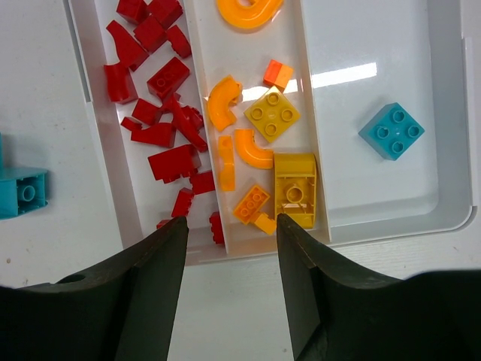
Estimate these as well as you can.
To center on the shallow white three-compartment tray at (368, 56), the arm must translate right.
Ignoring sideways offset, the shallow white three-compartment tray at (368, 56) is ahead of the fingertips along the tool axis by 14.5 centimeters.
